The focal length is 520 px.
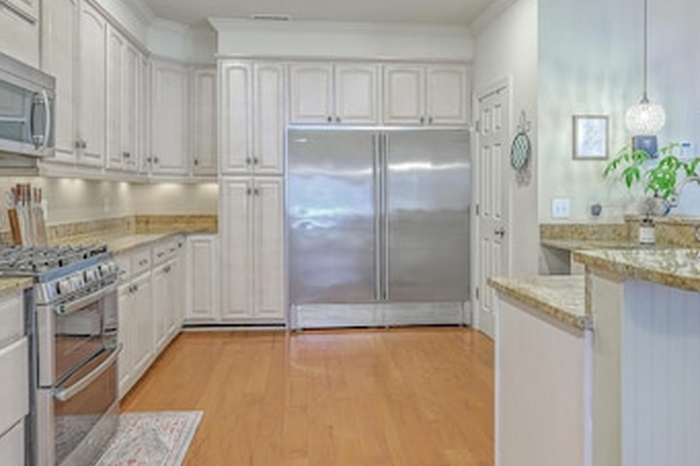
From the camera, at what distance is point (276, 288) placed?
4.43 metres

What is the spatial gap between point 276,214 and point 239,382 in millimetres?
1545

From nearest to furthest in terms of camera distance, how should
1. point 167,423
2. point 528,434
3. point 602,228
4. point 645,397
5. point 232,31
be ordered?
point 645,397
point 528,434
point 167,423
point 602,228
point 232,31

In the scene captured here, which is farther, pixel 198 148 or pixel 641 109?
pixel 198 148

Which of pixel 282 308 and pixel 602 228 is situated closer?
pixel 602 228

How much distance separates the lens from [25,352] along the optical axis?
1.82 meters

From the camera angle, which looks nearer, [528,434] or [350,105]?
[528,434]

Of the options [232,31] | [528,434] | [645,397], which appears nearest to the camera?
[645,397]

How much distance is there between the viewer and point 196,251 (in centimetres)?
437

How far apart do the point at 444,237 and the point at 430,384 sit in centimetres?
151

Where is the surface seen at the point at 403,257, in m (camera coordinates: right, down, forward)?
(0.44, 0.19, 4.43)

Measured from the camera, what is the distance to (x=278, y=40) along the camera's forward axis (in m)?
4.26

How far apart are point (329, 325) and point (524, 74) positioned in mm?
2532

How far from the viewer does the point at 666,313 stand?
3.86 feet

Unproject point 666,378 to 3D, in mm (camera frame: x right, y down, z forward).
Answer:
(697, 316, 1192)

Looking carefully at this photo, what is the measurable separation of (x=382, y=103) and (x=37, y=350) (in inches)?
129

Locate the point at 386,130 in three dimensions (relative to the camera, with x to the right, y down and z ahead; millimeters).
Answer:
(307, -887, 4342)

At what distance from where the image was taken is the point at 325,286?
14.5 ft

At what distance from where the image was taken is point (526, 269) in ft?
11.6

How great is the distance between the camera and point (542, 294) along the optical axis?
5.11ft

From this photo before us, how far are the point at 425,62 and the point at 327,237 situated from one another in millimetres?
1735

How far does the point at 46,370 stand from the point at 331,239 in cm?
271

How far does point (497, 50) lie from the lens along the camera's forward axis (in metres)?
3.92
